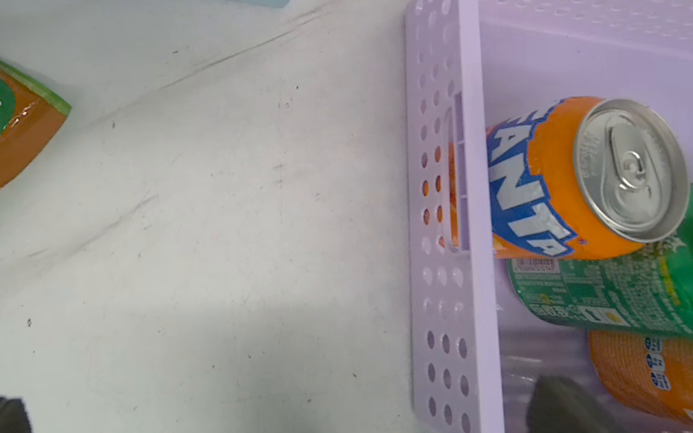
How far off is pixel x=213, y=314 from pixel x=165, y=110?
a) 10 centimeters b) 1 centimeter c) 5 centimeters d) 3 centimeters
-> a) 10 centimeters
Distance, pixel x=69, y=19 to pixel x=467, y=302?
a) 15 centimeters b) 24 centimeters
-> b) 24 centimeters
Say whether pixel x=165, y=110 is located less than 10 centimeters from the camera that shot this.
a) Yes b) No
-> b) No
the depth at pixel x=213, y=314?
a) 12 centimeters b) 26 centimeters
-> b) 26 centimeters
